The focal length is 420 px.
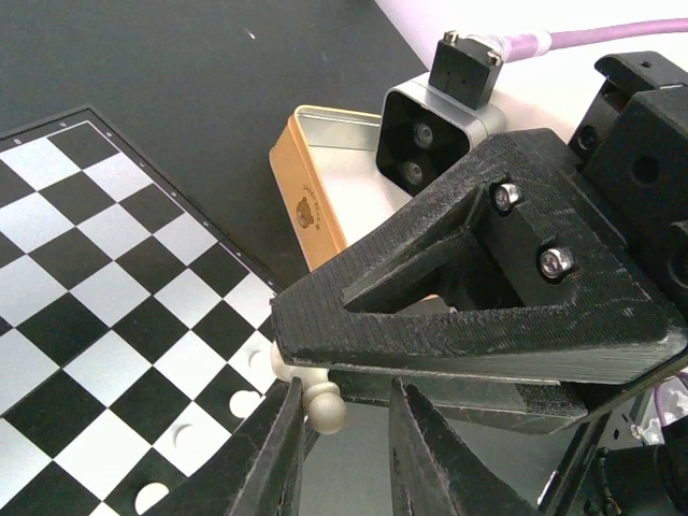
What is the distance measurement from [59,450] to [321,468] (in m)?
0.155

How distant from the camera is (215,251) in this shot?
0.304 metres

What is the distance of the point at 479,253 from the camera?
122 millimetres

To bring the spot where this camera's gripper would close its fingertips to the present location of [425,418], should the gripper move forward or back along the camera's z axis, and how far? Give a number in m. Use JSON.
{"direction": "back", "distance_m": 0.023}

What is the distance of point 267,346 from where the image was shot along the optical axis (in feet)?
0.947

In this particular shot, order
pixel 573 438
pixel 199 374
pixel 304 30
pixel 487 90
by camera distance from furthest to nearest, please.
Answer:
pixel 304 30 > pixel 573 438 > pixel 199 374 > pixel 487 90

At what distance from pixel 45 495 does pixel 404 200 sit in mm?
388

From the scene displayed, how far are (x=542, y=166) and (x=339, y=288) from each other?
0.060 m

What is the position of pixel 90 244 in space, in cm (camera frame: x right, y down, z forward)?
(-15.9, -1.0, 26.1)

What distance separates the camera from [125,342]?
0.244 meters

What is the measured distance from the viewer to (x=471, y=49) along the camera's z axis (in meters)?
0.145

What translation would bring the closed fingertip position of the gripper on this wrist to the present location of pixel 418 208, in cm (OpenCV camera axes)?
(1.7, -4.6, 0.8)

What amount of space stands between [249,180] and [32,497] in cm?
26.2

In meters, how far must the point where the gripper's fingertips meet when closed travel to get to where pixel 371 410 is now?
0.245

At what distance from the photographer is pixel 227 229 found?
33.6 cm

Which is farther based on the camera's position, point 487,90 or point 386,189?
point 386,189

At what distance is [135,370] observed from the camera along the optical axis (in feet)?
0.788

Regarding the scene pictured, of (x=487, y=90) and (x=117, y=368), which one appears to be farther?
(x=117, y=368)

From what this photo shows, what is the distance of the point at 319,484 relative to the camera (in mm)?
278

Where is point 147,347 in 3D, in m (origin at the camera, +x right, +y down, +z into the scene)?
(-0.118, 0.052, 0.249)

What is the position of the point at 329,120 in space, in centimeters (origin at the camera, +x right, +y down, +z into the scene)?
(-1.6, -13.3, 40.1)

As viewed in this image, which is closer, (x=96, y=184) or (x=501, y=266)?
(x=501, y=266)

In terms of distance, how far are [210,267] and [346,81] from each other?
0.347 m

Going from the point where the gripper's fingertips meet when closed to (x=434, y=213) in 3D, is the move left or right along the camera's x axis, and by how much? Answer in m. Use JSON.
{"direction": "right", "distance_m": 0.021}

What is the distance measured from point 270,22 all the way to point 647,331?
55.0 cm

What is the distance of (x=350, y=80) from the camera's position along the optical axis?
0.541 m

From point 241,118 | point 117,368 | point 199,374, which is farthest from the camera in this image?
point 241,118
